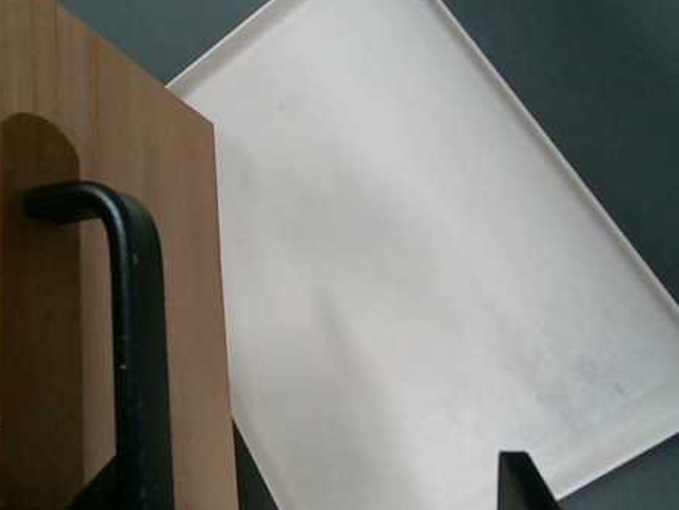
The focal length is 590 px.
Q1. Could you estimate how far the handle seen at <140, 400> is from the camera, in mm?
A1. 126mm.

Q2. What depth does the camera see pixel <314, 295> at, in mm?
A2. 403mm.

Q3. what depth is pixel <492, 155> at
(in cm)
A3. 37.7cm.

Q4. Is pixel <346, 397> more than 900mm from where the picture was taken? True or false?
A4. False.

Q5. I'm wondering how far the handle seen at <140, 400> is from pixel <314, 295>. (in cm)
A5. 27.7cm.

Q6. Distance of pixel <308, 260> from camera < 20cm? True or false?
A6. False.

